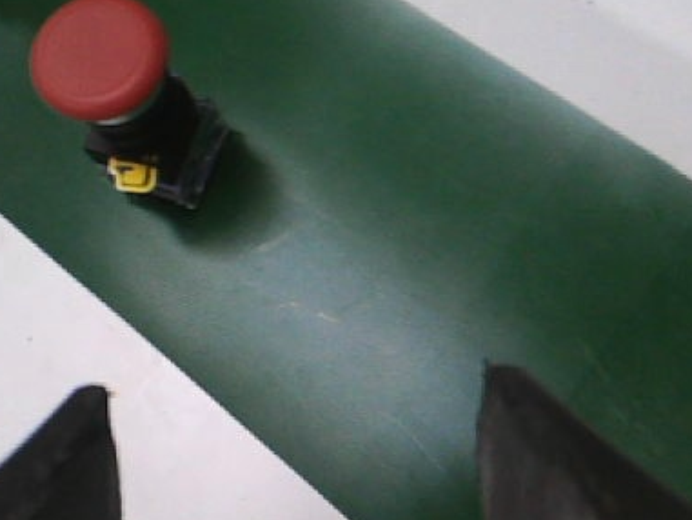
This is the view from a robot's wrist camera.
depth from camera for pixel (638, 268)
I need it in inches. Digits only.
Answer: 11
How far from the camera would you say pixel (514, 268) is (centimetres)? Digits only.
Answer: 28
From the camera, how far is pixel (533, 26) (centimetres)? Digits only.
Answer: 37
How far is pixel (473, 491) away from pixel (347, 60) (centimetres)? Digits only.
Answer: 14
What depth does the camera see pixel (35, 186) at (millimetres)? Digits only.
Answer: 303
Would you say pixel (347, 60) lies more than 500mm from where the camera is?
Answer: No.
